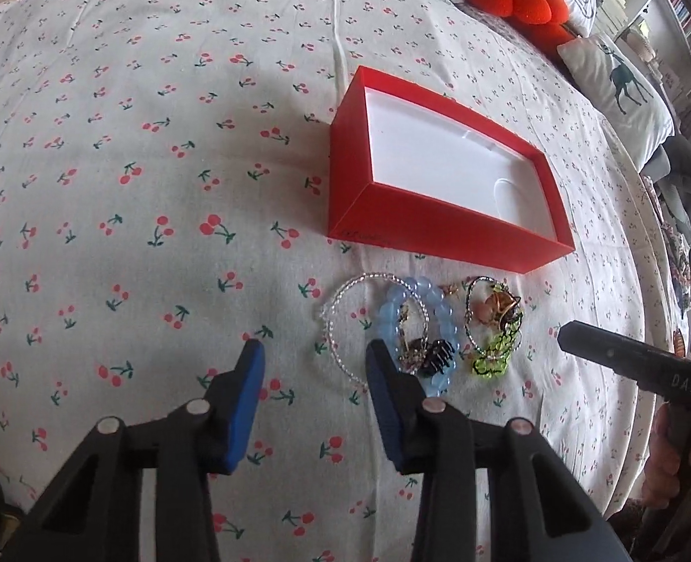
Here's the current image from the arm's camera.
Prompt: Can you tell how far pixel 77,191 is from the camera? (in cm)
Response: 11.6 cm

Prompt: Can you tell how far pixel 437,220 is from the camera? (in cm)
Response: 14.8 cm

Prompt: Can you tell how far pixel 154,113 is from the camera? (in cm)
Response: 14.5 cm

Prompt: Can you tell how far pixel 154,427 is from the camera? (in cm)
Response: 6.7 cm

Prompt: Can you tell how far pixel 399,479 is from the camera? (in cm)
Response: 13.7 cm

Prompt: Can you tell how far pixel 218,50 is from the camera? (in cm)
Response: 17.4 cm

